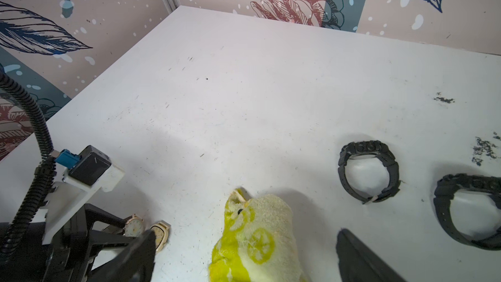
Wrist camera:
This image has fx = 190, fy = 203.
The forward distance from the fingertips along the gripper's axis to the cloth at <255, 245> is 6.2 cm.
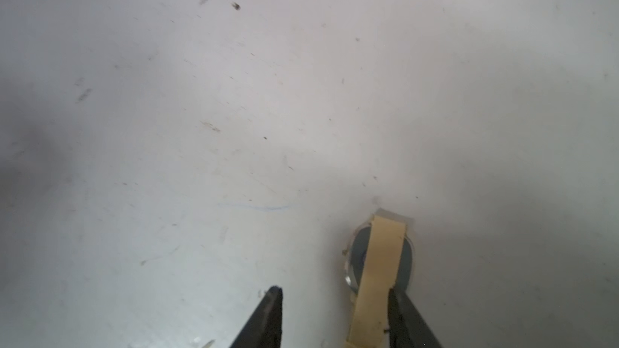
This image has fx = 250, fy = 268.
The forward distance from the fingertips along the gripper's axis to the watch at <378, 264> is 2.4 cm.
